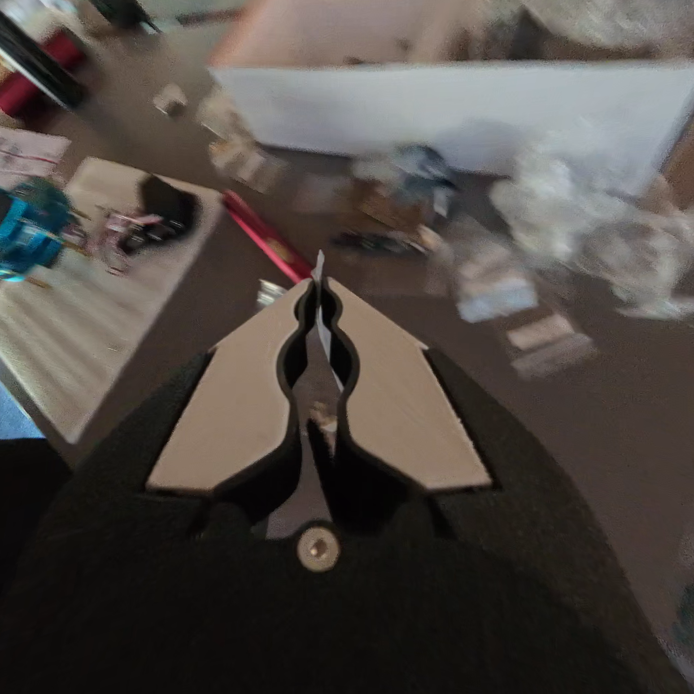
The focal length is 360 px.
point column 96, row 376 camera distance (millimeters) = 338
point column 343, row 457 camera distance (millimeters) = 77
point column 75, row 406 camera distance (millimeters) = 335
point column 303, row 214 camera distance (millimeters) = 311
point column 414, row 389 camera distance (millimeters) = 86
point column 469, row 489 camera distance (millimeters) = 68
